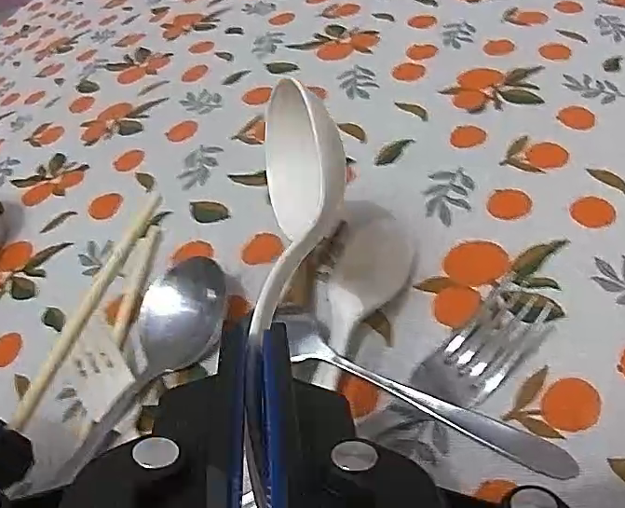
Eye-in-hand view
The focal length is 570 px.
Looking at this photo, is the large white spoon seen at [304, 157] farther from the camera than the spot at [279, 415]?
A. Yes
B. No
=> A. Yes
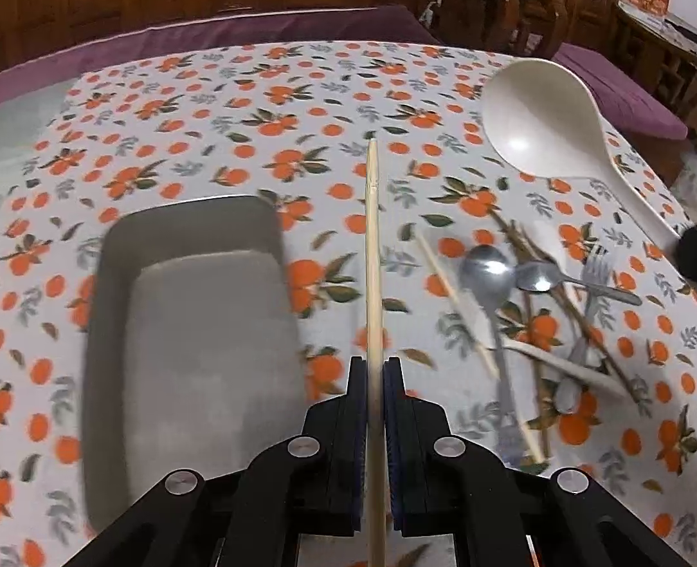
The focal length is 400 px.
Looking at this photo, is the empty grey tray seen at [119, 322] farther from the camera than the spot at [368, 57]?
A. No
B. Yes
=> A. No
